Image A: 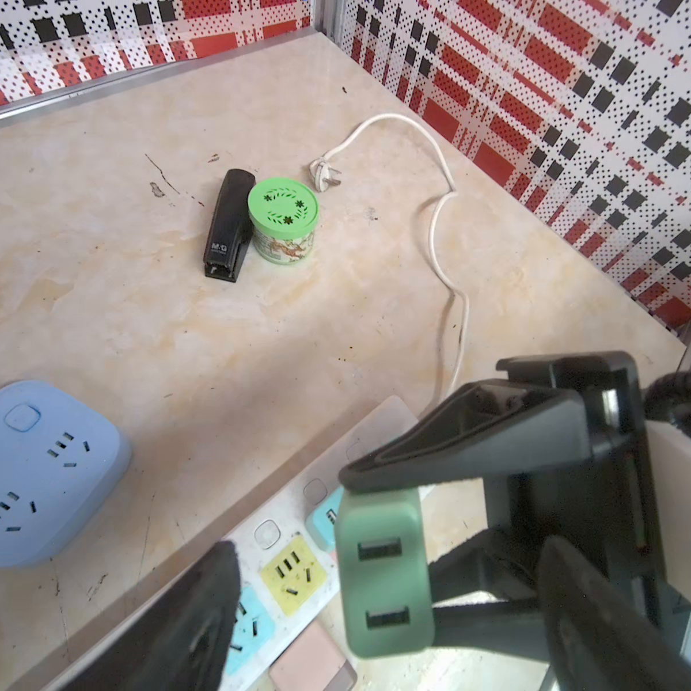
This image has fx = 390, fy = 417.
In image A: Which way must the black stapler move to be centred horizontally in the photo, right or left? right
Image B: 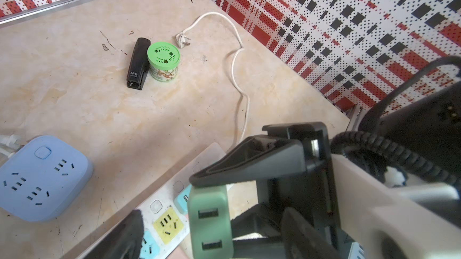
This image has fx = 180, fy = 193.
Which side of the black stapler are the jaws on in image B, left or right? right
